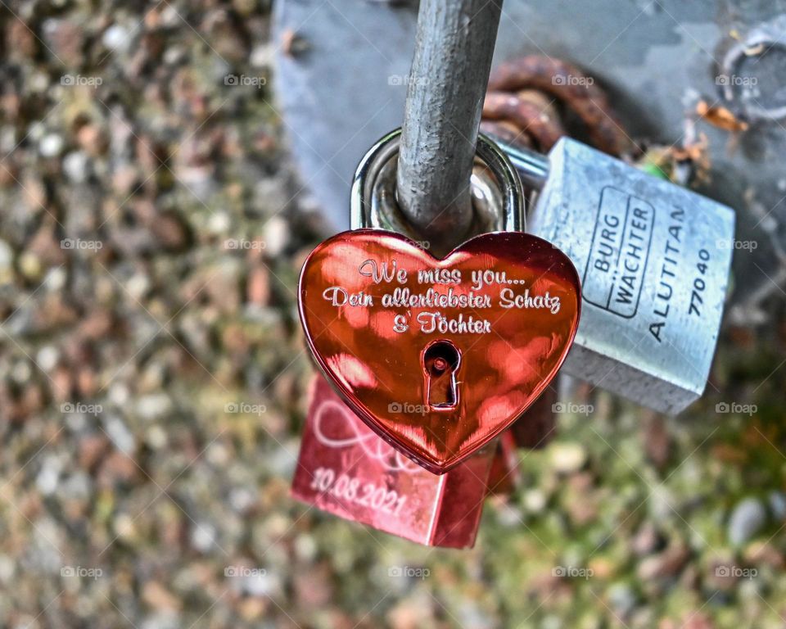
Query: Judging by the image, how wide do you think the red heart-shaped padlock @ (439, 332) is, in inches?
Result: ~1.9 in.
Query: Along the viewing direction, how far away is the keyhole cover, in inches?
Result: ~9.0 in.
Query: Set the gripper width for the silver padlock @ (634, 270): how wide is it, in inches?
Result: ~1.3 in.
